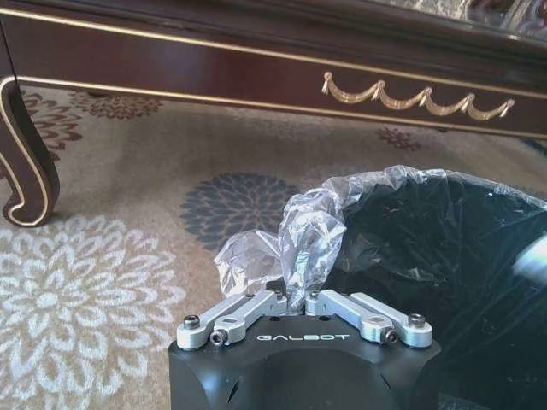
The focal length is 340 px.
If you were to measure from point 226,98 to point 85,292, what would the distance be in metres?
0.425

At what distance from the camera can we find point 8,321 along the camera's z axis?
0.532 metres

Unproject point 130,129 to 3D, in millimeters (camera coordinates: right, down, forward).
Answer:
(-448, -248, 1039)

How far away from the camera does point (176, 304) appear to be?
0.611m

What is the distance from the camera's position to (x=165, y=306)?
0.604 m

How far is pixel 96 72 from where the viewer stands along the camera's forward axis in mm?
516

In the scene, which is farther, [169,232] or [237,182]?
[237,182]

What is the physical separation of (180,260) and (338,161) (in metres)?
0.673

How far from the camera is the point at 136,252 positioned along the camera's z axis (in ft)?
2.245

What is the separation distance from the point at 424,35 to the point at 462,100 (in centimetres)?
18.2

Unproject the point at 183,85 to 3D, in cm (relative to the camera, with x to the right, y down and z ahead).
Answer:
(-15.1, -20.4, 55.3)

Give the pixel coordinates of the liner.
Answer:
[300,239]

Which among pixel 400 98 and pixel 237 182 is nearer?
pixel 400 98

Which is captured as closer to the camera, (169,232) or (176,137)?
(169,232)

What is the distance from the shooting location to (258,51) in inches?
21.13

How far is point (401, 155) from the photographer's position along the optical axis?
128.8 centimetres

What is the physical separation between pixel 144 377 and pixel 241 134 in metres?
0.835

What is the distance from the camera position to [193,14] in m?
0.485
